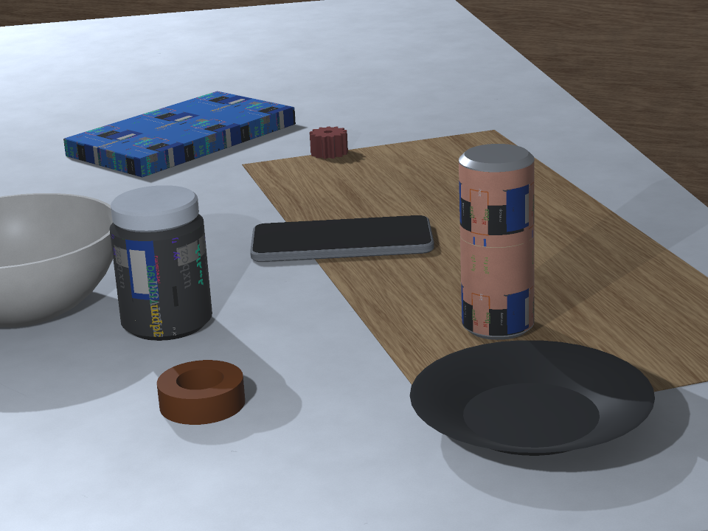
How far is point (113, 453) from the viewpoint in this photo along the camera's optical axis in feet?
2.937

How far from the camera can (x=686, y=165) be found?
12.727ft

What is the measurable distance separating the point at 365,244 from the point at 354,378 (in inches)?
9.11

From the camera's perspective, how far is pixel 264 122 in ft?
4.991

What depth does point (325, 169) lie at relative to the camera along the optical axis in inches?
55.31

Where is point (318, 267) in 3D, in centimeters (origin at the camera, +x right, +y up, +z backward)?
(-2.9, -0.2, -116.8)

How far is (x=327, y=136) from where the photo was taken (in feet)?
4.693

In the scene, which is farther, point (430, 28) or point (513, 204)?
point (430, 28)

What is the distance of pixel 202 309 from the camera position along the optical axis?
1052mm

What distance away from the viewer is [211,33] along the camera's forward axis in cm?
200.1

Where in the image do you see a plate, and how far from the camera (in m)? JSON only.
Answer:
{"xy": [532, 397], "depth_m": 0.928}

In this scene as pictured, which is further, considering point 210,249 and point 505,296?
point 210,249

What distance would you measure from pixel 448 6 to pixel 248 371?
1212mm

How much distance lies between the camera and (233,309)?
1097 millimetres

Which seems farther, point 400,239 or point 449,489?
point 400,239

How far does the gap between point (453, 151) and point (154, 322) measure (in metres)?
0.497

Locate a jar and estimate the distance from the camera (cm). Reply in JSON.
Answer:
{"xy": [160, 262], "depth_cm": 102.0}

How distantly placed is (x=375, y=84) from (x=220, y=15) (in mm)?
497

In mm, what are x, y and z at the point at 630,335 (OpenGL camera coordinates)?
(199, -51, -1017)
